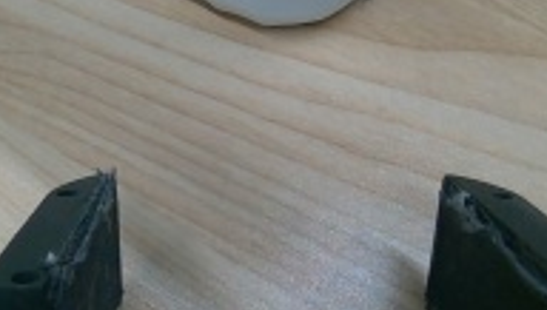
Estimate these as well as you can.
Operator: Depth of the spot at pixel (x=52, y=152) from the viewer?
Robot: around 11.9 cm
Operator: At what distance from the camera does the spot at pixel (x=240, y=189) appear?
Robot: around 11.7 cm
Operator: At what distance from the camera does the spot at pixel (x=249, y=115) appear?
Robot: around 12.7 cm
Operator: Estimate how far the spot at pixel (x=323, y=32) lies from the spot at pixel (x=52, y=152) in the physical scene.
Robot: around 6.4 cm
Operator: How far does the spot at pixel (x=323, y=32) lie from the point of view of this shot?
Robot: around 14.1 cm
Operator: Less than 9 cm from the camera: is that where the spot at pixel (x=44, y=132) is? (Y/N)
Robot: N
